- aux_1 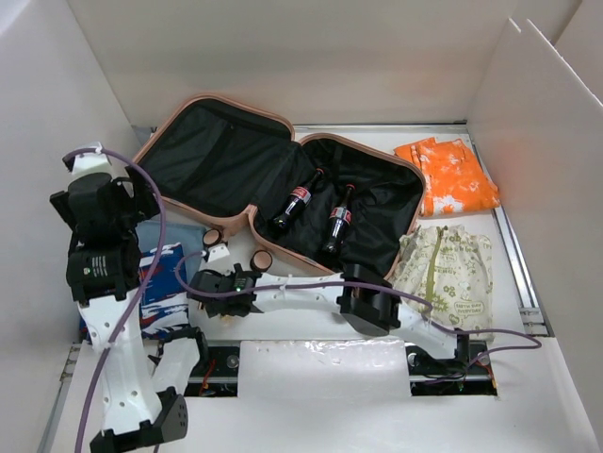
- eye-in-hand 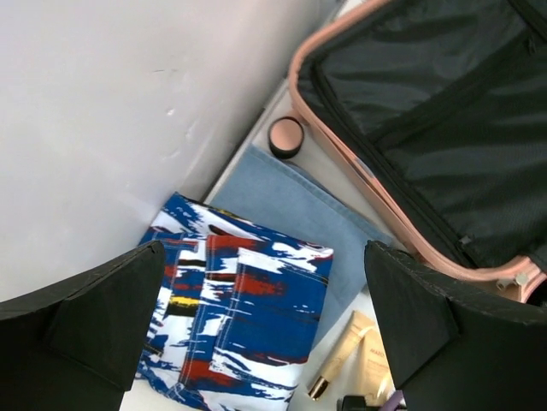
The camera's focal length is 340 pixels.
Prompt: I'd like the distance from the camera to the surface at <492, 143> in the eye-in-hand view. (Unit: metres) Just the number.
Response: 0.441

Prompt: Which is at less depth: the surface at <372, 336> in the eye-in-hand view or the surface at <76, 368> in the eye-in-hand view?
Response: surface at <76, 368> in the eye-in-hand view

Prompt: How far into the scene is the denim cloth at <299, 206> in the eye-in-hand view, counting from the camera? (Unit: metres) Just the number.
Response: 0.472

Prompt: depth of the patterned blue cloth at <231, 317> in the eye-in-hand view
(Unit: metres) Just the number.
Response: 0.417

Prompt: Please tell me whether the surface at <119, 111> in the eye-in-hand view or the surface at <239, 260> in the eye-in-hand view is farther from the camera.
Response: surface at <239, 260> in the eye-in-hand view

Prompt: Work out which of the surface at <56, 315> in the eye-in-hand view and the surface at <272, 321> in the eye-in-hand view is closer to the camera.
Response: surface at <56, 315> in the eye-in-hand view

